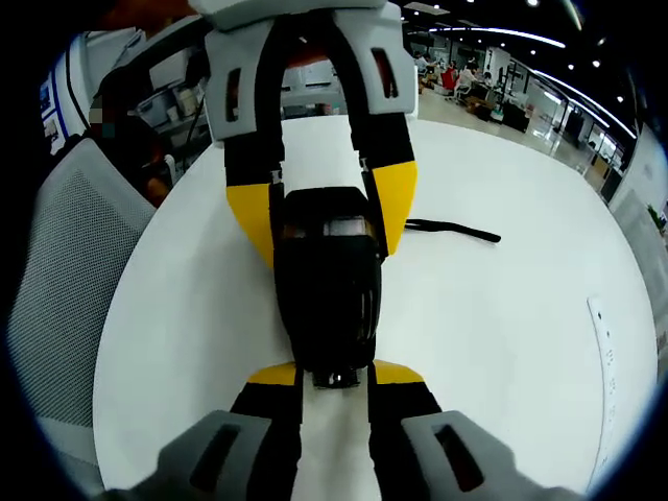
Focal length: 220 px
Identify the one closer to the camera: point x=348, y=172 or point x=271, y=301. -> In this photo, of point x=348, y=172 and point x=271, y=301, the one closer to the camera is point x=271, y=301.
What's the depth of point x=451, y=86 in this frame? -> Measured from the camera, point x=451, y=86 is 300.9 centimetres away.
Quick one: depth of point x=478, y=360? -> Seen from the camera, point x=478, y=360 lies at a depth of 12.0 centimetres.
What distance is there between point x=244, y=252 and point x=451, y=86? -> The distance of point x=244, y=252 from point x=451, y=86 is about 513.7 centimetres.
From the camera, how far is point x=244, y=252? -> Seen from the camera, point x=244, y=252 lies at a depth of 18.4 centimetres.
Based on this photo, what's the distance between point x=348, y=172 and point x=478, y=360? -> In the real scene, point x=348, y=172 and point x=478, y=360 are separated by 23.6 centimetres, point to point.
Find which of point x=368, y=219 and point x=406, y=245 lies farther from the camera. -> Measured from the camera, the farther of point x=368, y=219 and point x=406, y=245 is point x=406, y=245.
